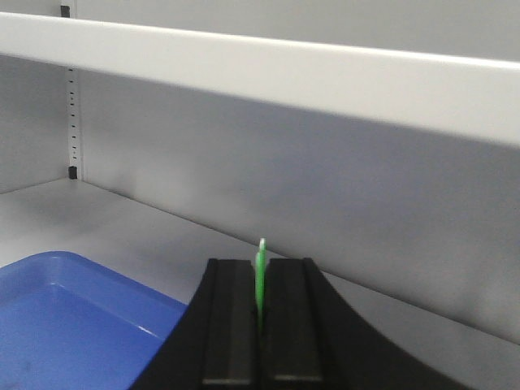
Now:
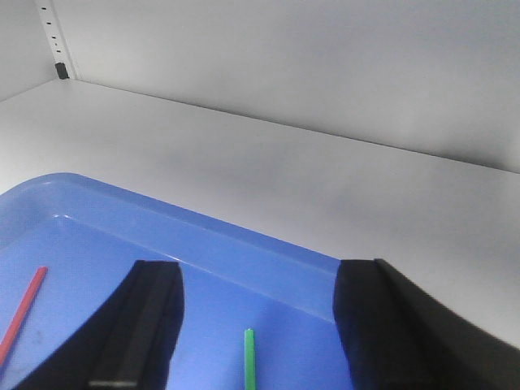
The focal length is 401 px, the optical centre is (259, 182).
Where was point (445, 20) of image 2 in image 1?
[351, 184]
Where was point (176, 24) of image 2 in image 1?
[172, 155]
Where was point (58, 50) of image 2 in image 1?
[75, 157]
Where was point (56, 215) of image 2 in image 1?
[52, 283]
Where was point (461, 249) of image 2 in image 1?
hidden
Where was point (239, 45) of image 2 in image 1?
[215, 176]
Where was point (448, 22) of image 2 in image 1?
[353, 186]
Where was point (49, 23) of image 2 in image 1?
[74, 136]
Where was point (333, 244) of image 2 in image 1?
hidden
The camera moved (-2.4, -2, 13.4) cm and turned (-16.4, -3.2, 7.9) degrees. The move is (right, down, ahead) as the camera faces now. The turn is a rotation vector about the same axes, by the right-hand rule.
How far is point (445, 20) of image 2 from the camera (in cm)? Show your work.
In image 1: (351, 184)
Lens distortion: small
With the camera's turn undone = (351, 184) rotated by (16.4, 3.2, -7.9) degrees = (371, 50)
Shift in x = 371 - 445 = -74 px
Pixels from centre = 371 - 259 = 112 px
Depth = (focal length · move right - pixels from centre · move ahead) / shift = (401 · (-2.4) - 112 · 13.4) / (-74) = (-962.4 - 1500.8) / (-74) = -2463.2 / (-74) = 33.3 cm
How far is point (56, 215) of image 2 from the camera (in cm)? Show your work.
In image 1: (52, 283)
Lens distortion: small
With the camera's turn undone = (52, 283) rotated by (16.4, 3.2, -7.9) degrees = (94, 190)
Shift in x = 94 - 56 = 38 px
Pixels from centre = 94 - 259 = -165 px
Depth = (focal length · move right - pixels from centre · move ahead) / shift = (401 · (-2.4) - (-165) · 13.4) / 38 = (-962.4 - (-2211)) / 38 = 1248.6 / 38 = 32.9 cm
